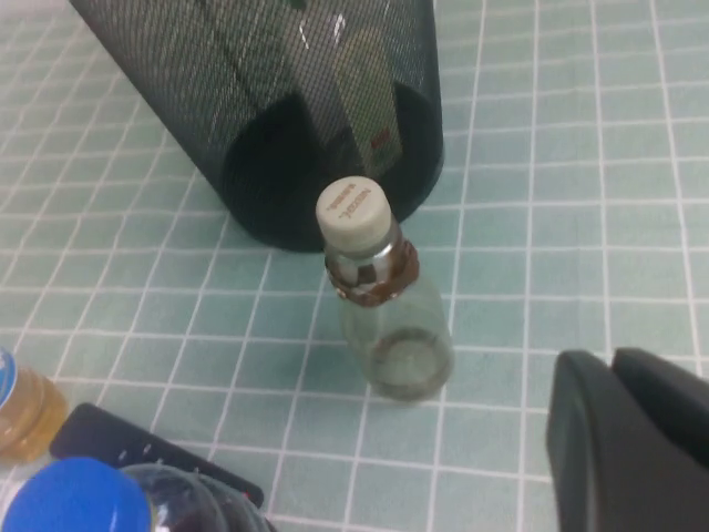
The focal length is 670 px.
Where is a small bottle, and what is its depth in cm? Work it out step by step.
Position in the image: (382, 310)
Endpoints: (340, 300), (424, 277)
Apparent span = √((424 − 340)² + (300 − 277)²) = 87 px
Physical span ≈ 4.5 cm
Depth = focal length × physical span ÷ apparent span = 670 × 4.5 ÷ 87 = 34.7 cm
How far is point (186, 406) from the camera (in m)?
0.47
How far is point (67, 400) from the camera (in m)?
0.51
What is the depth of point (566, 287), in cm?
43.7
